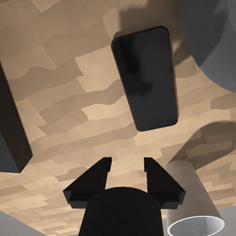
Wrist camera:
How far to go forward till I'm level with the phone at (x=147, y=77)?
0.078 meters
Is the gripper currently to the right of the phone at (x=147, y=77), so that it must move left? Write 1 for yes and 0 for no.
0
